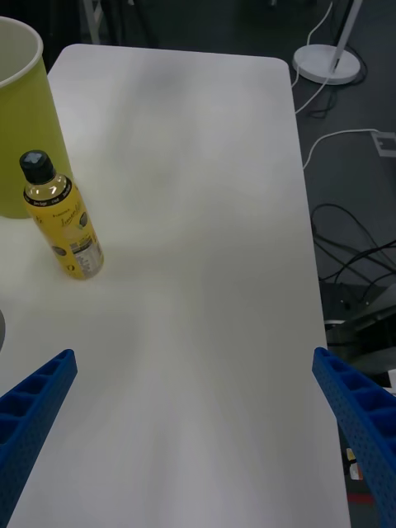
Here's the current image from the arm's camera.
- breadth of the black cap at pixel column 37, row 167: 2.9 centimetres
